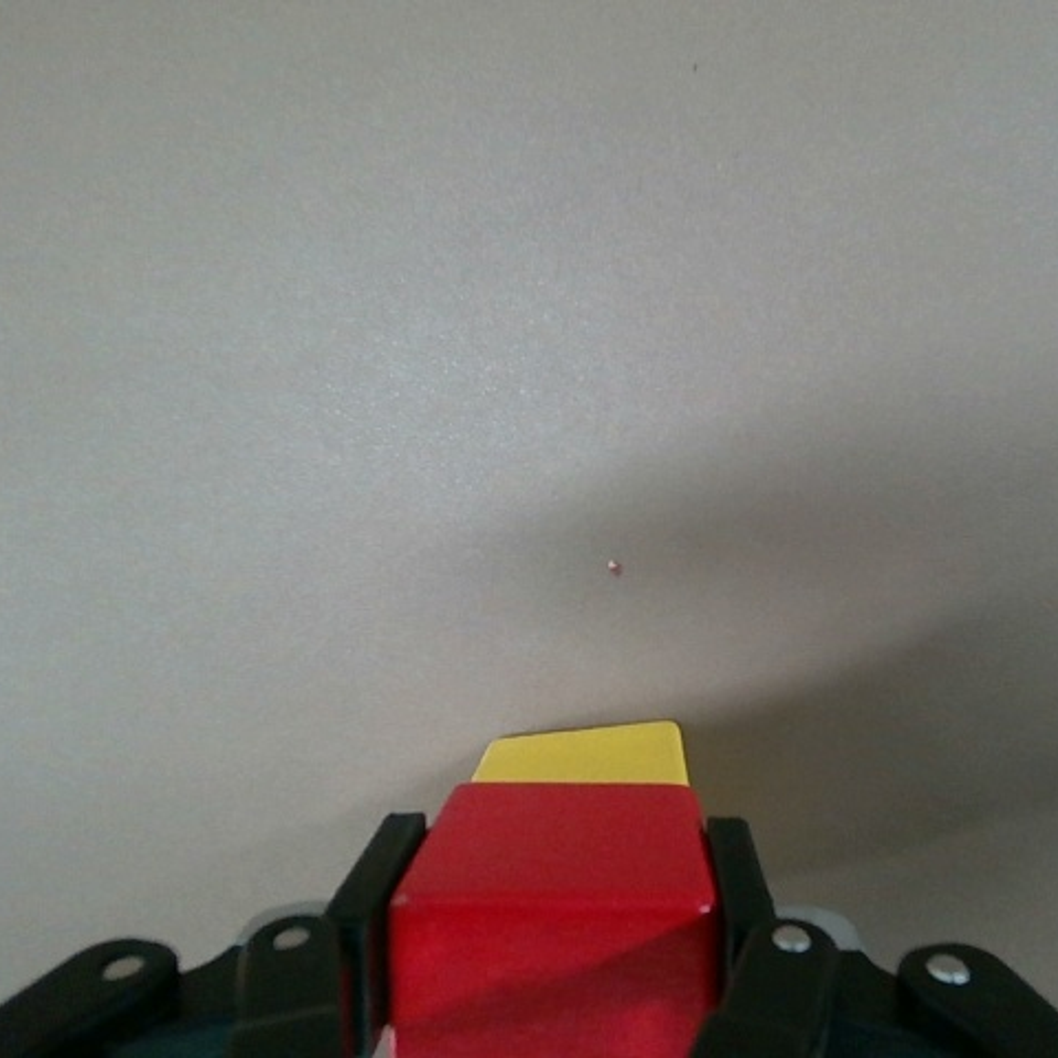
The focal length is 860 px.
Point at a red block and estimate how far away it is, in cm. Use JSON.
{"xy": [545, 915], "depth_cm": 12.0}
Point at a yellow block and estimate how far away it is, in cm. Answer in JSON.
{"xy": [583, 754], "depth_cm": 20.3}
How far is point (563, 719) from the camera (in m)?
0.221
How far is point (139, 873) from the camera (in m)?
0.230
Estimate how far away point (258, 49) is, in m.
0.203
